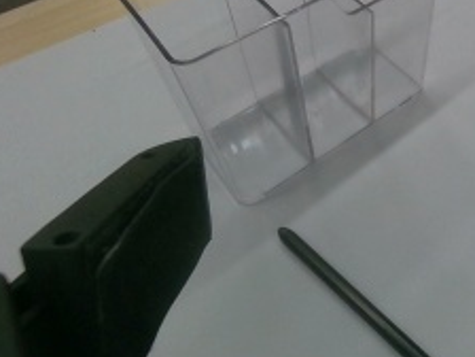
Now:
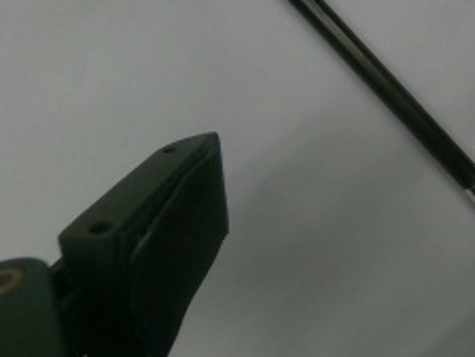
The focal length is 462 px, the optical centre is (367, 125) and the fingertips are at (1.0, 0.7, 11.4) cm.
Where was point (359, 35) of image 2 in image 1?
[380, 307]
